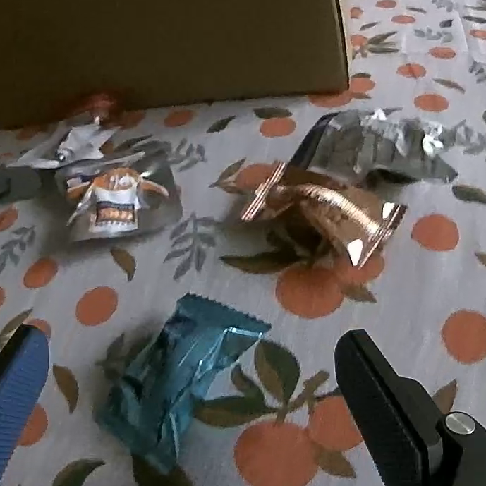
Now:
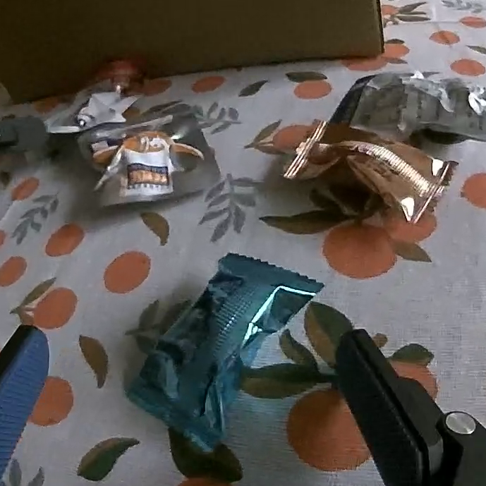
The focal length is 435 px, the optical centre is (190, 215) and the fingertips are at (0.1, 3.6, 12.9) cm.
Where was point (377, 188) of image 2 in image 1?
[326, 233]
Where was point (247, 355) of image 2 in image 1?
[200, 388]
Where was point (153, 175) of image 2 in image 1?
[120, 213]
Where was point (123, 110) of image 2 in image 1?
[100, 144]
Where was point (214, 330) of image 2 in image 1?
[169, 367]
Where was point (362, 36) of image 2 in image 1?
[329, 72]
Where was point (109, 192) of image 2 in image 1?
[79, 228]
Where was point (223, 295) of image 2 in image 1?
[177, 336]
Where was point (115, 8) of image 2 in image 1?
[93, 42]
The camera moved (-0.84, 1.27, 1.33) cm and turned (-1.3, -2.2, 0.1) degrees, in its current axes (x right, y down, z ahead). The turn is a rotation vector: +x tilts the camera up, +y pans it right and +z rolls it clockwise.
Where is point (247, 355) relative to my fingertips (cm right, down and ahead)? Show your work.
Match in image 1: (200, 388)
Lens distortion: too large to triangulate
Depth by eye ≈ 12.4 cm
Right of the camera = (x − centre x) × depth / focal length = (247 − 190) × 12.4 / 435 = 1.6 cm
Down from the camera = (y − centre y) × depth / focal length = (355 − 215) × 12.4 / 435 = 4.0 cm
From the fingertips = (right, down, depth) − fingertips = (1.6, 4.0, 12.4) − (0.1, 3.6, 12.9) = (1.5, 0.4, -0.5) cm
Is that point where the fingertips would close? yes
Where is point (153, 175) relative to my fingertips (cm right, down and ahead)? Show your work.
Match in image 1: (120, 213)
Lens distortion: small
Without the rotation = (120, 213) rotated by (1.3, 2.2, -0.1) degrees = (137, 203)
Disparity in y = 203 − 175 = 28 px
Pixels from centre = 203 − 215 = -12 px
Depth = (focal length × move down − pixels from centre × move ahead) / disparity = (435 × 1.27 − (-12) × 1.33) / 28 = (552.45 − (-15.96)) / 28 = 568.41 / 28 = 20.3 cm
Right of the camera = (x − centre x) × depth / focal length = (153 − 190) × 20.3 / 435 = -1.7 cm
Down from the camera = (y − centre y) × depth / focal length = (175 − 215) × 20.3 / 435 = -1.9 cm
From the fingertips = (right, down, depth) − fingertips = (-1.7, -1.9, 20.3) − (0.1, 3.6, 12.9) = (-1.8, -5.5, 7.4) cm
Is that point where the fingertips would close? no
